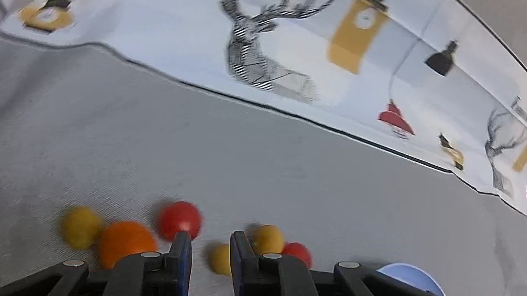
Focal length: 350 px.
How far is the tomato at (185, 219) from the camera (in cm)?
25.0
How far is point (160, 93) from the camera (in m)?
0.318
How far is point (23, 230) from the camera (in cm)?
21.1
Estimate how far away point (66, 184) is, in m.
0.241
